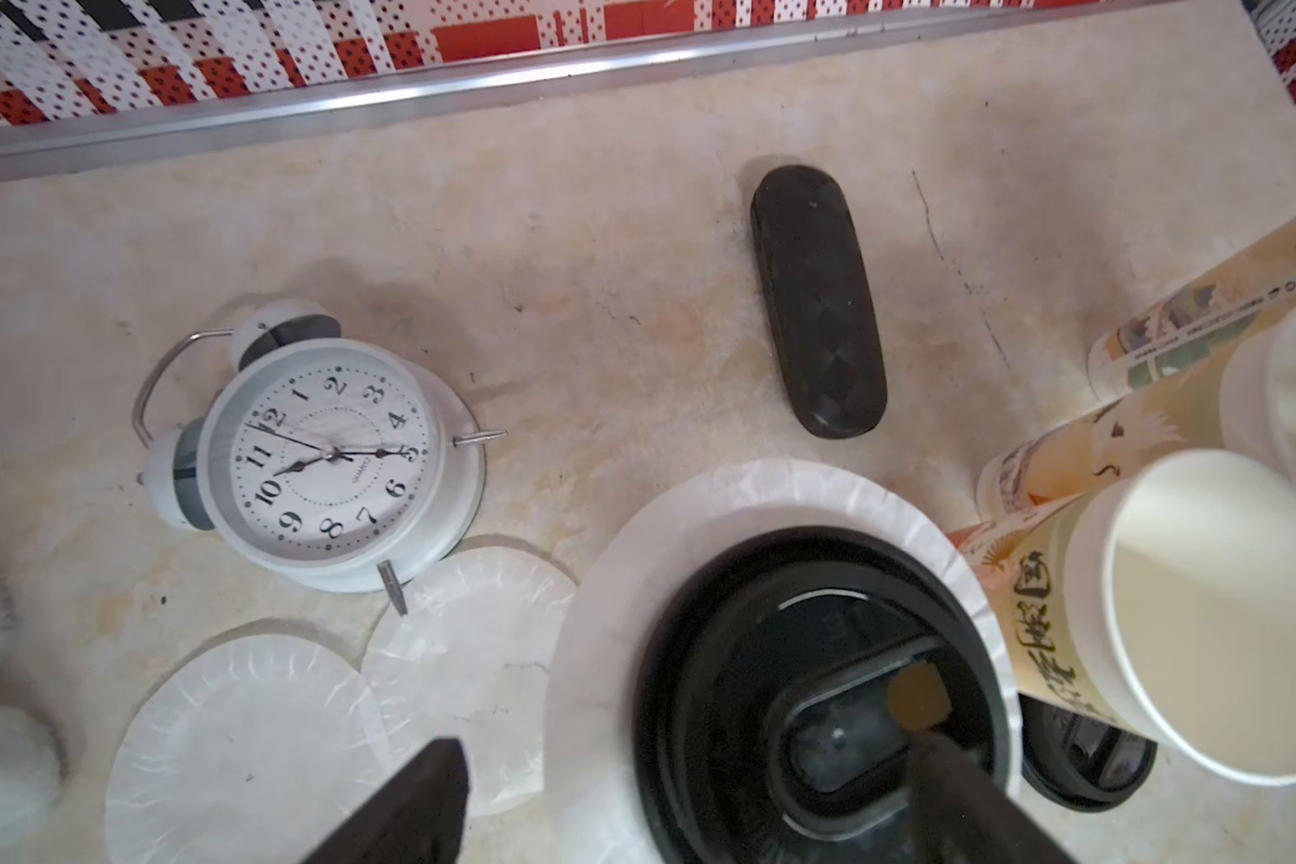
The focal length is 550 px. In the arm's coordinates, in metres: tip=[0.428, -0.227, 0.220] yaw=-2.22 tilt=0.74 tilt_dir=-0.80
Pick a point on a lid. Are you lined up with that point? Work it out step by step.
Lid: at (771, 744)
Spot straight below the gripper: (673, 742)
Offset right in the picture ≈ 0.021 m
Offset up in the picture ≈ -0.001 m
Picture right, in the arm's axes = (cos(yaw), sin(yaw)) = (cos(-2.22), sin(-2.22)) = (-0.605, -0.797)
Picture up, in the arm's axes = (-sin(yaw), cos(yaw)) = (0.797, -0.605)
Move = offset right × picture right + offset up × picture up = 0.021 × (-0.605, -0.797) + (-0.001) × (0.797, -0.605) = (-0.014, -0.016) m
Goal = tip + move = (0.428, -0.227) + (-0.014, -0.016) = (0.414, -0.243) m
Length of the move = √((-0.014)² + (-0.016)²) = 0.021 m
Lined up (within 0.02 m)? 0.021 ≥ 0.02, so no
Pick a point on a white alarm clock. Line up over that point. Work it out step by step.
White alarm clock: at (332, 467)
Spot straight below the gripper: (673, 742)
Offset right in the picture ≈ -0.142 m
Offset up in the picture ≈ 0.087 m
Picture right, in the arm's axes = (cos(yaw), sin(yaw)) = (cos(-2.22), sin(-2.22)) = (-0.605, -0.797)
Picture up, in the arm's axes = (-sin(yaw), cos(yaw)) = (0.797, -0.605)
Move = offset right × picture right + offset up × picture up = -0.142 × (-0.605, -0.797) + 0.087 × (0.797, -0.605) = (0.155, 0.061) m
Goal = tip + move = (0.428, -0.227) + (0.155, 0.061) = (0.583, -0.166) m
Length of the move = √(0.155² + 0.061²) = 0.167 m
Already lined up (within 0.02 m)? 0.167 ≥ 0.02, so no
